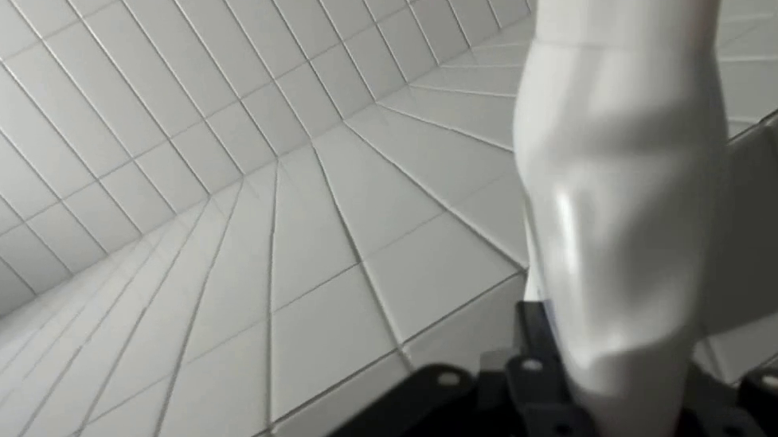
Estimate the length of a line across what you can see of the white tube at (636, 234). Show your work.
Actual size ≈ 3.7 cm
Edge pixels: (532, 234), (710, 234)
Apparent size = 710 - 532 = 178 px
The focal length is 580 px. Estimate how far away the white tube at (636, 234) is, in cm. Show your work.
Distance = focal length × actual size / apparent size = 580 × 3.7 / 178 = 12.1 cm
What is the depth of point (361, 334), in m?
0.311
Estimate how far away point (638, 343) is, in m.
0.122
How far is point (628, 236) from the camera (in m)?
0.118
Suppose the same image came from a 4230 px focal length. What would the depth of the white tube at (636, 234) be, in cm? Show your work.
Distance = focal length × actual size / apparent size = 4230 × 3.7 / 178 = 87.9 cm
